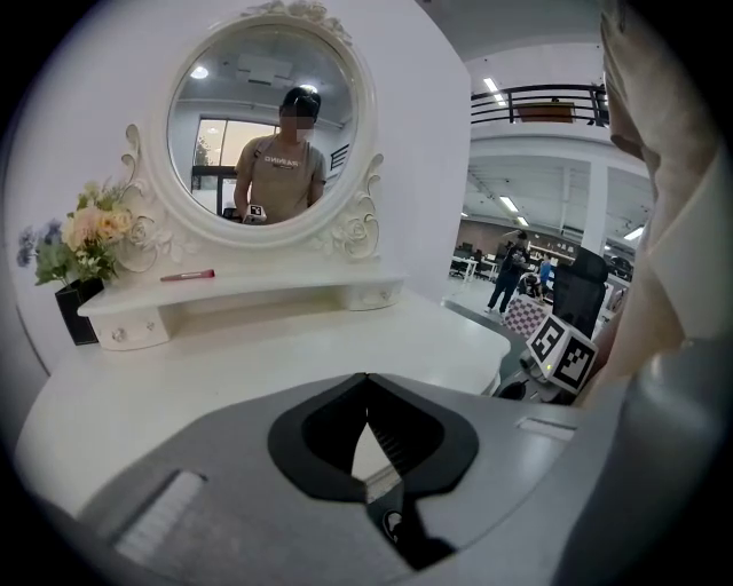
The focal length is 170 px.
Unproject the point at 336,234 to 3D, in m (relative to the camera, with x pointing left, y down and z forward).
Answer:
(0.082, -0.145, 0.438)

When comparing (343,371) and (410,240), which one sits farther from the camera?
(410,240)

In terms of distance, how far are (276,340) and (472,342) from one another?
413 millimetres

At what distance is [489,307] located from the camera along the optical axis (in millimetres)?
3596

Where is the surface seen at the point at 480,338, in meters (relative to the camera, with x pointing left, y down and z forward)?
(-0.279, 0.122, 0.376)

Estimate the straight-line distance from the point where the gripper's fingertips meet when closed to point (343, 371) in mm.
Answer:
162

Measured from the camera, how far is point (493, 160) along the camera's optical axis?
2.405 metres

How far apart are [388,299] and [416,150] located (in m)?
0.587

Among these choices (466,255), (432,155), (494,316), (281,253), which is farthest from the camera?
(466,255)

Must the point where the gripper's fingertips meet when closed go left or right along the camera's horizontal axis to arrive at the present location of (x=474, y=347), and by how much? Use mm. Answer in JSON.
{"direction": "right", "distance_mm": 230}

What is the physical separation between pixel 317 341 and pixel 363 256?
285 millimetres

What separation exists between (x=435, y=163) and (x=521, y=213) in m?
5.741

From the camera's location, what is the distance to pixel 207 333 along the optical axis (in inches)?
10.29

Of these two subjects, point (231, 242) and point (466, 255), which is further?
point (466, 255)

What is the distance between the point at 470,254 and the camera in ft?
16.363

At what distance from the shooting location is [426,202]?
66.4 centimetres

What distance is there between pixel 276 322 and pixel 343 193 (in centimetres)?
34.5

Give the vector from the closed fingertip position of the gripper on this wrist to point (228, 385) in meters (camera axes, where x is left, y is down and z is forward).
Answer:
(0.200, 0.079, 0.073)

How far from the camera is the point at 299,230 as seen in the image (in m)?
0.379

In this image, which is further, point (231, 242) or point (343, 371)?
point (231, 242)

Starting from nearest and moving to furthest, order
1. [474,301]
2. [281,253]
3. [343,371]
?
[343,371]
[281,253]
[474,301]

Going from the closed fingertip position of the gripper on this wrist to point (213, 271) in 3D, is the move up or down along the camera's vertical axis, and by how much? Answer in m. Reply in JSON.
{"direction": "up", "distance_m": 0.091}

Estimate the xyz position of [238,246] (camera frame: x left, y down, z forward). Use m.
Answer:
(0.277, -0.092, 0.317)

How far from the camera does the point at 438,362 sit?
0.939 feet

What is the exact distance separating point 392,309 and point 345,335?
17.6cm

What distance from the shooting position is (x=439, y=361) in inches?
11.41

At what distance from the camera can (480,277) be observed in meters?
5.457
